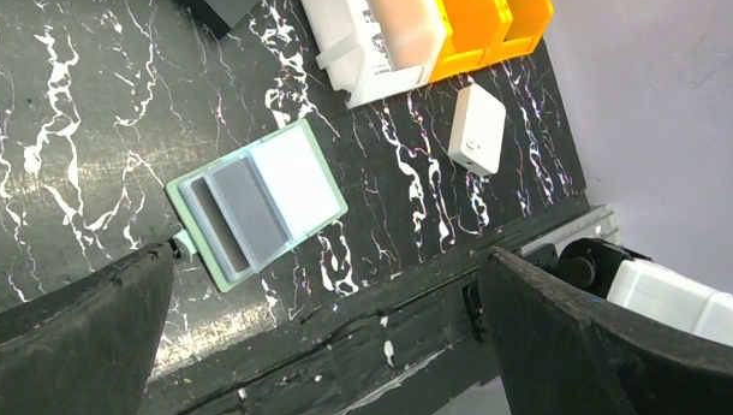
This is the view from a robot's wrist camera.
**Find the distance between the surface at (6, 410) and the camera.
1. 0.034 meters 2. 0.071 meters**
2

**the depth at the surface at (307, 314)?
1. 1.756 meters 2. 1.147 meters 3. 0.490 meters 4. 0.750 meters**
3

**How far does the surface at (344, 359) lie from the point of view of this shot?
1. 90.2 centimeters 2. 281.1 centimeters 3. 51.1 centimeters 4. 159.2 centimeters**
3

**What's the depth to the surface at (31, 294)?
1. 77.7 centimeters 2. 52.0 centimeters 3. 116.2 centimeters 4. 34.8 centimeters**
4

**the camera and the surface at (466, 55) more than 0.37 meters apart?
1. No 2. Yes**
2

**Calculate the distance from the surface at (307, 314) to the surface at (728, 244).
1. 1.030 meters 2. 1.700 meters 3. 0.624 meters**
3

